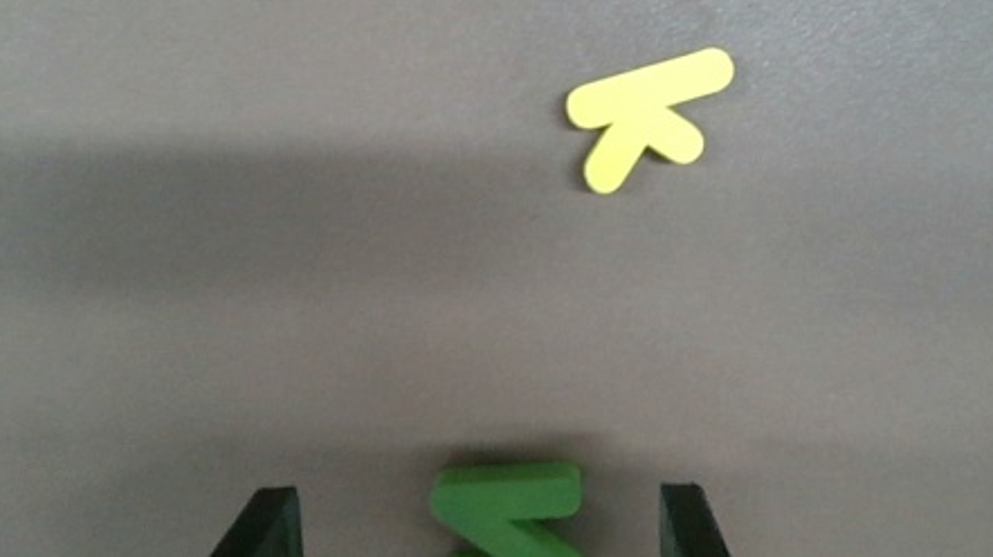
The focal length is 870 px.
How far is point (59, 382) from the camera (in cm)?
18.3
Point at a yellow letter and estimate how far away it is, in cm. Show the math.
Pixel: (652, 117)
Edge pixels: (643, 69), (669, 159)
Size in pixels = sqrt((669 - 643)**2 + (159 - 69)**2) = 94 px
Physical size ~ 1.9 cm
Depth = focal length * physical size / size in pixels = 870 * 1.9 / 94 = 17.6 cm
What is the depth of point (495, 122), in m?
0.18
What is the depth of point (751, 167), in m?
0.18
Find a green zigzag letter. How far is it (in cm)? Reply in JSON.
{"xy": [513, 531], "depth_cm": 18.2}
